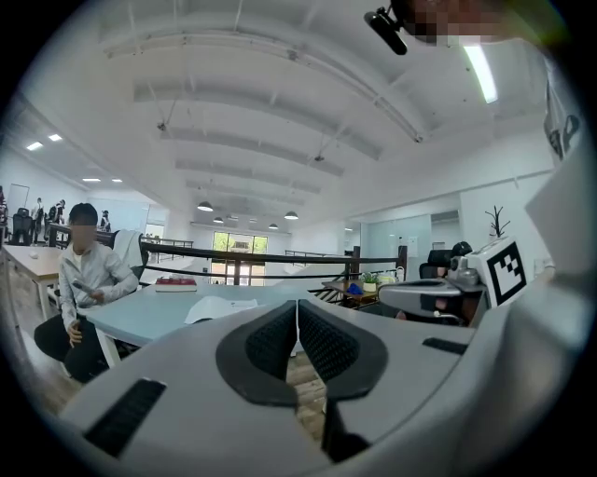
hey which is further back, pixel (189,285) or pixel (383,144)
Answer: Pixel (383,144).
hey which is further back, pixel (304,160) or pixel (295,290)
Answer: Pixel (304,160).
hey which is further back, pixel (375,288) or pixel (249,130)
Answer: Pixel (249,130).
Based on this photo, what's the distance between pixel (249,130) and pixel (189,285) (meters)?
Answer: 3.64m.
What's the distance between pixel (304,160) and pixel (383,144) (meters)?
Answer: 2.26m.
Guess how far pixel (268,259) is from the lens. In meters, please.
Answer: 1.43m.
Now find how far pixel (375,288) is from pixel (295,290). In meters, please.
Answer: 0.78m.
